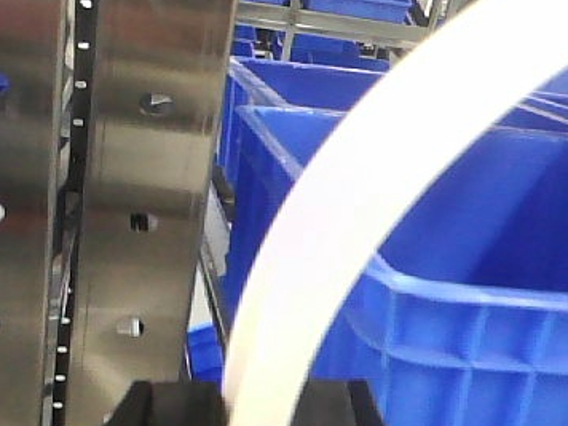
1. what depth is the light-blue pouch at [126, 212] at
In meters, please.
I can't see the light-blue pouch here.
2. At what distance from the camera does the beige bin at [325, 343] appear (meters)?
There isn't a beige bin in this view.
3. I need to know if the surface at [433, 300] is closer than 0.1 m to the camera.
No.
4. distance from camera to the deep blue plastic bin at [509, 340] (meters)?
The depth is 0.309 m.
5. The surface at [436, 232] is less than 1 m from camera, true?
Yes.
